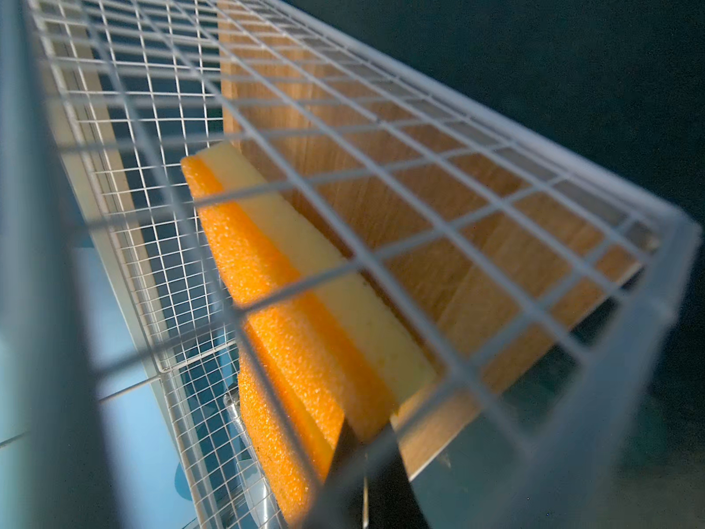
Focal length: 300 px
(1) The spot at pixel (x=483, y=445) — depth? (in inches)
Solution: The spot at pixel (x=483, y=445) sits about 4.1 in away.
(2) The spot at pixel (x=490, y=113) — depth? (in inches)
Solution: The spot at pixel (x=490, y=113) sits about 2.7 in away.
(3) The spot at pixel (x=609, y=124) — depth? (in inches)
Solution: The spot at pixel (x=609, y=124) sits about 2.1 in away.
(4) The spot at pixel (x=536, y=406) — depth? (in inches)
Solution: The spot at pixel (x=536, y=406) sits about 3.3 in away.
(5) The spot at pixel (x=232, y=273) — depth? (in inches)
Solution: The spot at pixel (x=232, y=273) sits about 4.5 in away.
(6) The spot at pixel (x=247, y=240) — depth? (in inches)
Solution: The spot at pixel (x=247, y=240) sits about 3.9 in away.
